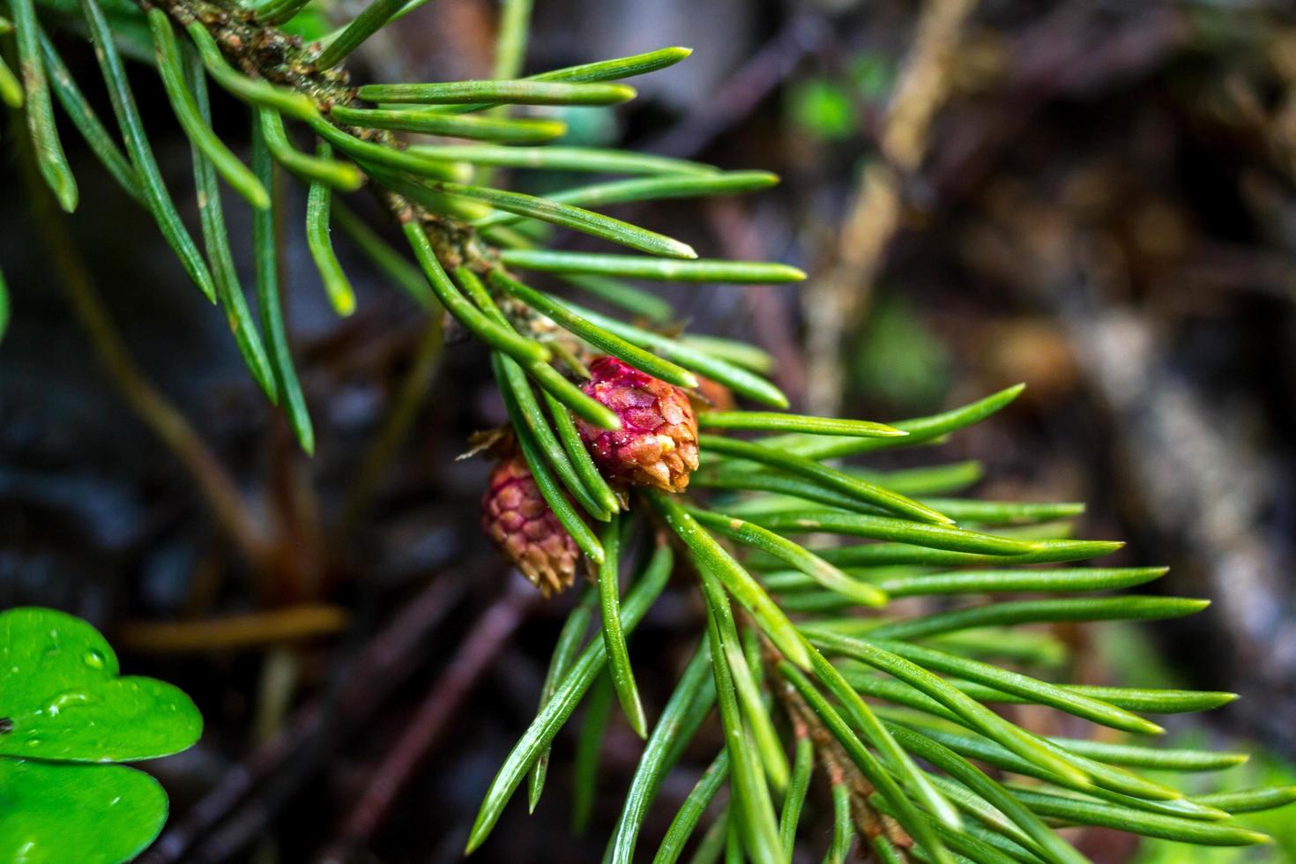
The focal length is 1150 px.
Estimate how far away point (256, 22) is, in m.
0.09
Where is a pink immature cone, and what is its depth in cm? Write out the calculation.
Location: (528, 527)
Endpoints: (495, 465), (562, 591)
Size in the image = sqrt((562 - 495)^2 + (591 - 465)^2) = 143 px
Actual size ≈ 1.1 cm
Distance from the camera = focal length * actual size / size in the image = 1150 * 1.1 / 143 = 8.8 cm
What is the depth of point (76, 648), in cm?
9.5
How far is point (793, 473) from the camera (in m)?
0.09
